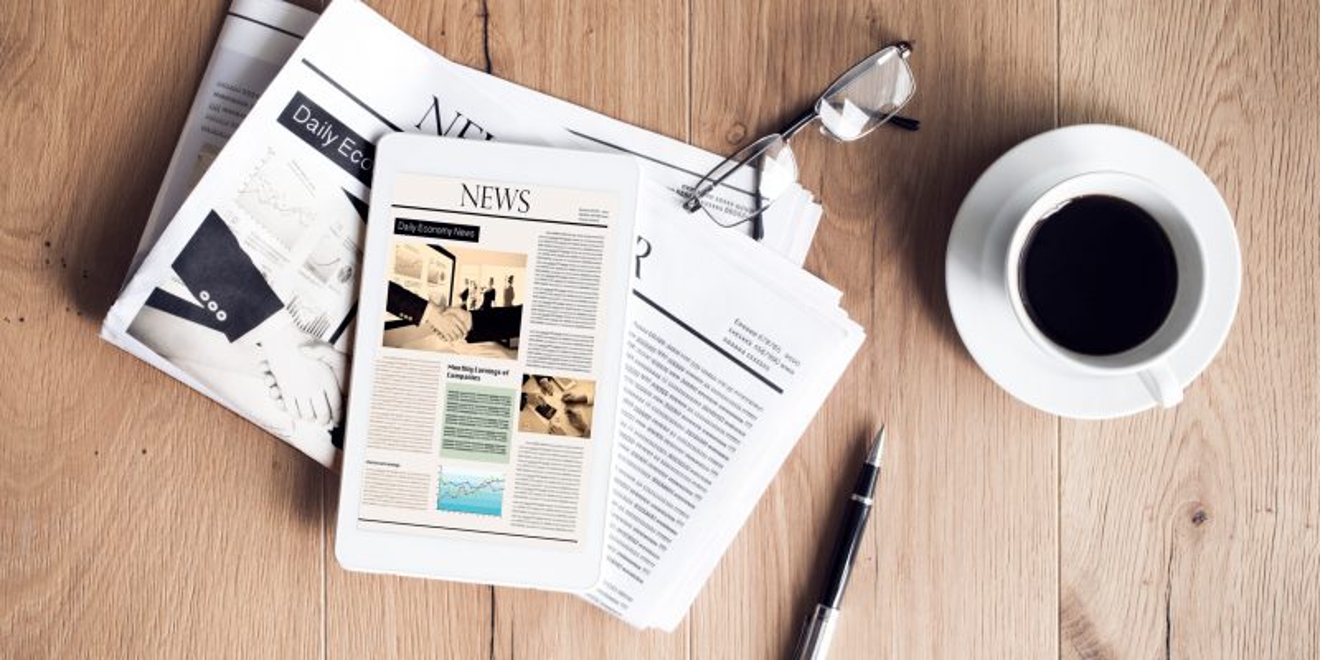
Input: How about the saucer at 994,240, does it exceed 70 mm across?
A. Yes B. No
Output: A. Yes
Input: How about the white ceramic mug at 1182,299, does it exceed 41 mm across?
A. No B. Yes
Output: B. Yes
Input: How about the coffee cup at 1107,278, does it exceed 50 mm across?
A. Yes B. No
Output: A. Yes
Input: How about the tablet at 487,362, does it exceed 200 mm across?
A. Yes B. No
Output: B. No
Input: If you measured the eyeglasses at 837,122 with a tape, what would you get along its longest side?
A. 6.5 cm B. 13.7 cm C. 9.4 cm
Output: B. 13.7 cm
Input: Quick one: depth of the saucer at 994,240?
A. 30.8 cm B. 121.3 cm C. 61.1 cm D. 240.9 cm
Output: C. 61.1 cm
